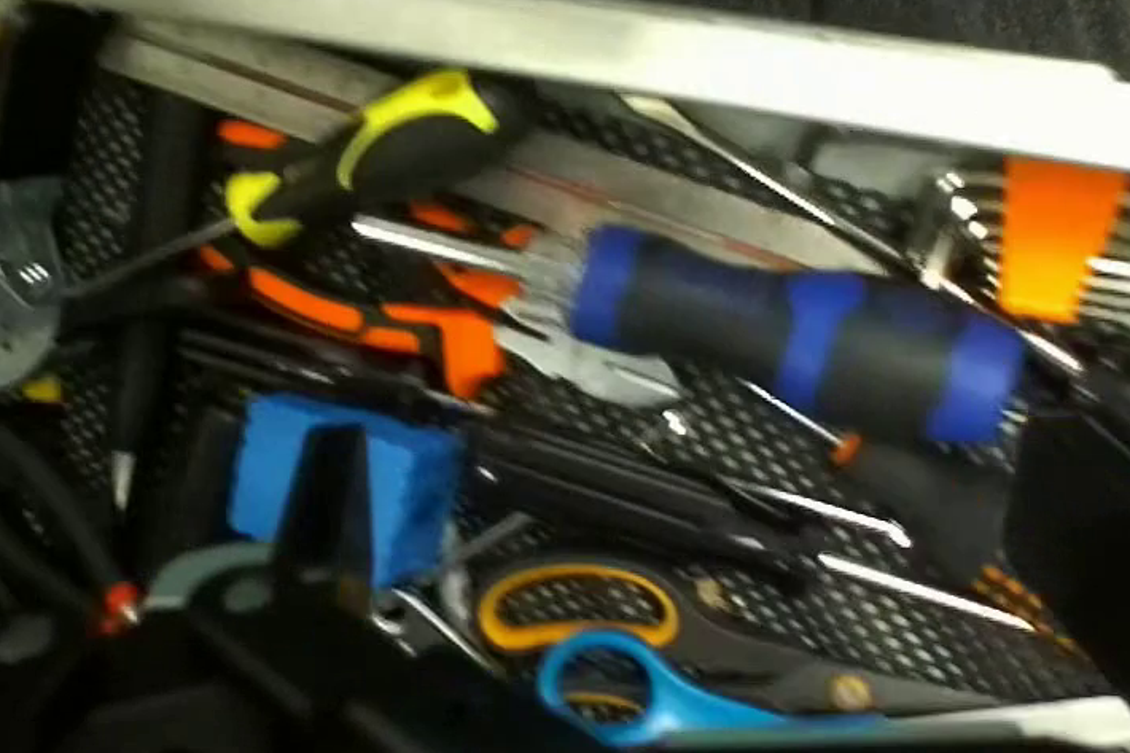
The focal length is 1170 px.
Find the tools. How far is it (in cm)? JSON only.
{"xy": [822, 339], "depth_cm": 30.8}
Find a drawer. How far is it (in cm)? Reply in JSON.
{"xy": [774, 70], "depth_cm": 30.5}
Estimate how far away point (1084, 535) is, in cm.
14.2
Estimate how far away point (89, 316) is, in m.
0.395
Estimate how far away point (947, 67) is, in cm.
29.3
